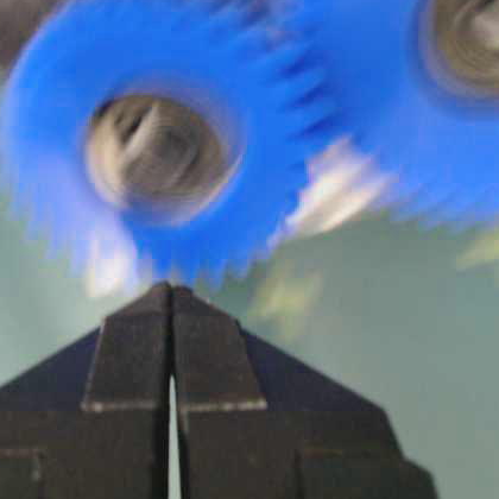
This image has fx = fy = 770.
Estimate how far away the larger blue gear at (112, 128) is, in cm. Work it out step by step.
Real span ≈ 6.2 cm
Edges: (0, 116), (317, 150)
Apparent span = √((317 − 0)² + (150 − 116)²) = 319 px
Distance = focal length × real span ÷ apparent span = 770 × 6.2 ÷ 319 = 15.0 cm
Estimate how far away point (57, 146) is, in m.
0.152
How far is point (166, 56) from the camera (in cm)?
13.9
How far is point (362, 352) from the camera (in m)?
0.255
